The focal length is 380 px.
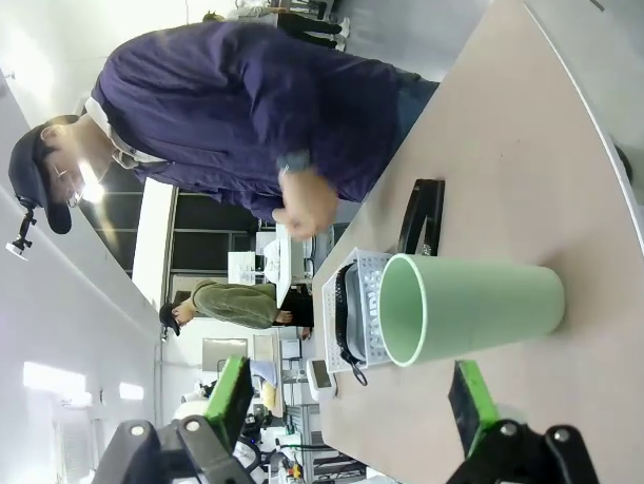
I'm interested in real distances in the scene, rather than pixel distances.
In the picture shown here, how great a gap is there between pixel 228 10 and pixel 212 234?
10.126 ft

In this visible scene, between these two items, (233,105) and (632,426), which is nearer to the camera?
(632,426)

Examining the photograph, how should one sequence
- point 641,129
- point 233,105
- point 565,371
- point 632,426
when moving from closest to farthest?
point 632,426 < point 565,371 < point 233,105 < point 641,129

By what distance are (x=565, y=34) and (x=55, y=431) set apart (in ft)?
11.735

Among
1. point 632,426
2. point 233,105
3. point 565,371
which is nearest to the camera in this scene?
point 632,426

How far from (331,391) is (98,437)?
2.821 metres

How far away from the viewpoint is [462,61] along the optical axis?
1.513ft

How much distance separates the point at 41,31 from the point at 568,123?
4440mm

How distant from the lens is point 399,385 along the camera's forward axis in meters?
0.637

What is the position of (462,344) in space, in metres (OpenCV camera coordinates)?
(0.104, 0.076, 0.262)

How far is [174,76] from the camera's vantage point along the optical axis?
60.2 centimetres

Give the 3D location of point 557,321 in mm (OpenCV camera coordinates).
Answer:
(213, 71, 294)

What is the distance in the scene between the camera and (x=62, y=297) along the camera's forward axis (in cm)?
243.7

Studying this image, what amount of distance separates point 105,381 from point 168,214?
2715 millimetres

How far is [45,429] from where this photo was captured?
1837 mm

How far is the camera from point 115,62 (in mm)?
595

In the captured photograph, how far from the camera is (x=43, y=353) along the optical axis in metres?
2.047

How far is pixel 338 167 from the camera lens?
0.773 meters

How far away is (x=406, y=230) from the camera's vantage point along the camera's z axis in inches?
20.85

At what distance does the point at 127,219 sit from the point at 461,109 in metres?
5.410

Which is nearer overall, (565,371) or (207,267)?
(565,371)

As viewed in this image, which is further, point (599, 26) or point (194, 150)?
point (599, 26)

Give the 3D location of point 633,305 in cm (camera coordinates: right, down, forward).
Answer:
(24.0, 4.7, 21.9)
